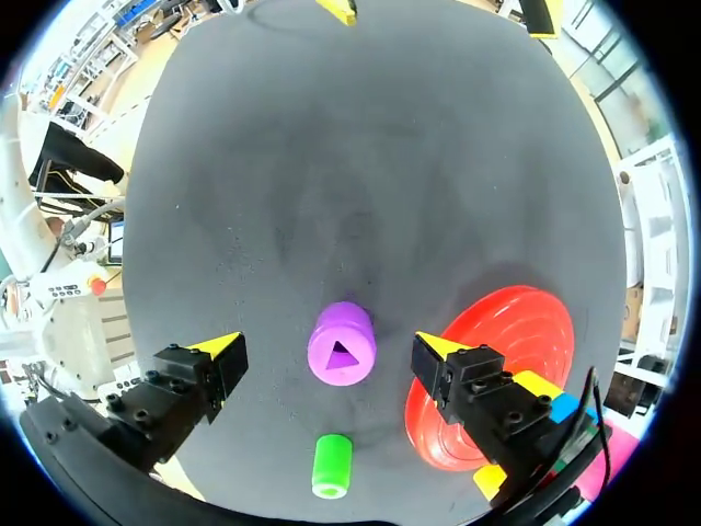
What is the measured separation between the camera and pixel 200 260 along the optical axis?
15.2 centimetres

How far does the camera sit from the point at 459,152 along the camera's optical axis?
14.3 centimetres

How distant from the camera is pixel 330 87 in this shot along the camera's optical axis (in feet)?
0.502

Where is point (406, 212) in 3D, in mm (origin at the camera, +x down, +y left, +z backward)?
(-28, -45, -143)

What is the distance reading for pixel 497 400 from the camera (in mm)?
44

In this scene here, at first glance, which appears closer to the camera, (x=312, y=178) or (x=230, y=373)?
(x=230, y=373)

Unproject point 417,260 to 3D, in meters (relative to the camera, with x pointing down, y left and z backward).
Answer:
(0.003, -0.051, -0.141)

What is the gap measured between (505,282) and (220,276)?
0.205 metres

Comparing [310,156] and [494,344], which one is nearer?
[494,344]

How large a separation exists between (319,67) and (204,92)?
0.121 m

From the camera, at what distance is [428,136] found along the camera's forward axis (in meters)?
0.145

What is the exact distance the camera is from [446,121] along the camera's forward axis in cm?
14.5

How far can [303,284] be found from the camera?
0.146m

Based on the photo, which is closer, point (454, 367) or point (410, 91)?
point (454, 367)

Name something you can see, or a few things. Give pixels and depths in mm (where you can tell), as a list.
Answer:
- green cylinder (331, 467)
- purple cylinder (342, 342): 90 mm

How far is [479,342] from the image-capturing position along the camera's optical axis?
11.4cm

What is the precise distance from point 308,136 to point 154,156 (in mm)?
165

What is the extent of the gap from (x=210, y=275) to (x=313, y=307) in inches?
3.14
